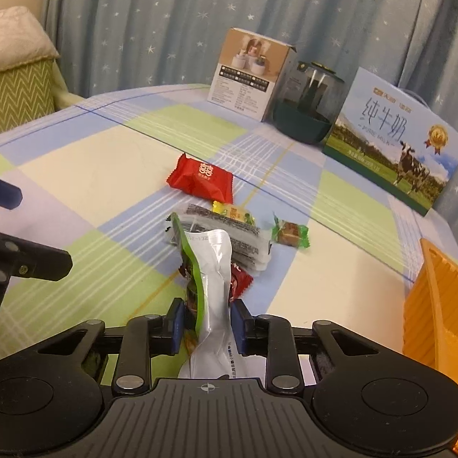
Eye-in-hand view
To stop the green-wrapped candy located at <290, 233> from being pushed sideways into the red packet located at <201, 179>, which side of the green-wrapped candy located at <290, 233> should a stopper go on, left or right, as the camera sees it?
left

After a 180-degree roll of the camera about its lens axis, is the green-wrapped candy located at <290, 233> pictured to the right or left of the red packet located at <201, 179>?
left

To grab the cushion located at <5, 84>, should the gripper move toward the right or left side of the image?
left

